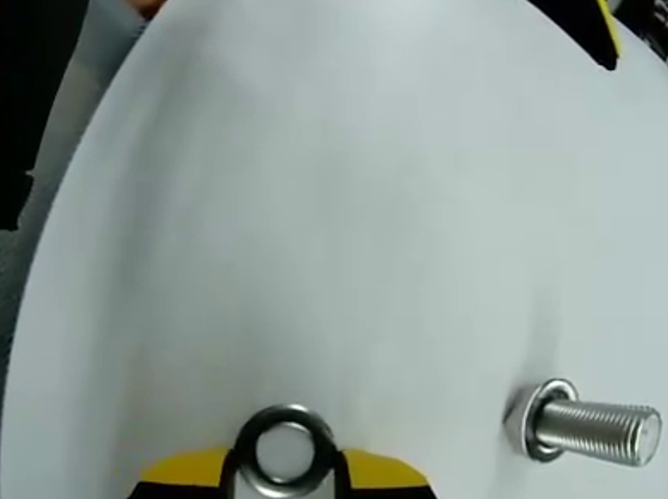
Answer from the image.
**Question:** I need to know: is pixel [93, 268] nearer the camera than pixel [540, 117] is? True or false?
**Answer:** True

**Question:** I need to know: is pixel [198, 331] nearer the camera than pixel [526, 323] is? True or false?
**Answer:** True

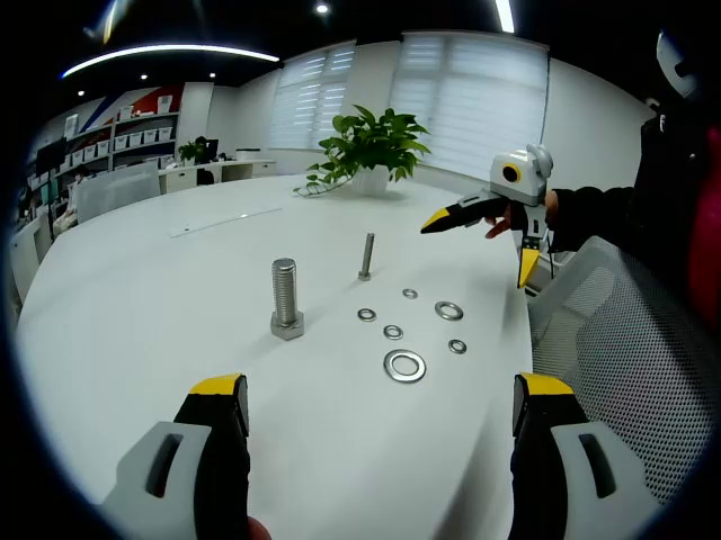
**Question:** I need to know: is pixel [366, 185] nearer the camera than pixel [233, 118] is? True or false?
**Answer:** True

**Question:** I need to know: is pixel [274, 100] nearer the camera than pixel [334, 174] is? True or false?
**Answer:** False

